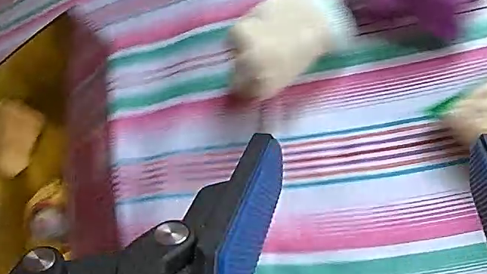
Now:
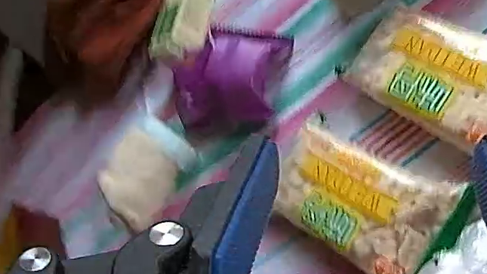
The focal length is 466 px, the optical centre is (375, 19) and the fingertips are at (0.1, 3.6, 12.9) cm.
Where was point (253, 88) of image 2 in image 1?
[452, 6]
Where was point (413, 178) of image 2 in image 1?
out of view
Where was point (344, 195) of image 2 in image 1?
out of view
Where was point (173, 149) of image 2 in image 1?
[334, 29]
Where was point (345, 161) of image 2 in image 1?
out of view
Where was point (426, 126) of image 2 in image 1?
out of view
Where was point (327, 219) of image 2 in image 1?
out of view
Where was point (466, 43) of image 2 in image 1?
out of view
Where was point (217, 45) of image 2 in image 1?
out of view
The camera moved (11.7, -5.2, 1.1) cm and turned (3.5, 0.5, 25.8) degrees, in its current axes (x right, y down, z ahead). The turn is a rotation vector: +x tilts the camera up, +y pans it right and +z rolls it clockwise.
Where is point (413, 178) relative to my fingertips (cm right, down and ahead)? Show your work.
In image 1: out of view, so can't triangulate
Estimated depth ≈ 19.5 cm
Right of the camera ≈ 1.7 cm
Down from the camera ≈ 6.9 cm
Offset = (right, down, depth) - fingertips = (1.7, 6.9, 19.5) - (0.1, 3.6, 12.9) = (1.6, 3.3, 6.6) cm
Between the fingers? no
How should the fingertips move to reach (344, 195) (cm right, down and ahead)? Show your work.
In image 1: out of view, so can't triangulate
Estimated depth ≈ 20.1 cm
Right of the camera ≈ -1.4 cm
Down from the camera ≈ 8.0 cm
Offset = (right, down, depth) - fingertips = (-1.4, 8.0, 20.1) - (0.1, 3.6, 12.9) = (-1.5, 4.4, 7.2) cm
Between the fingers? no
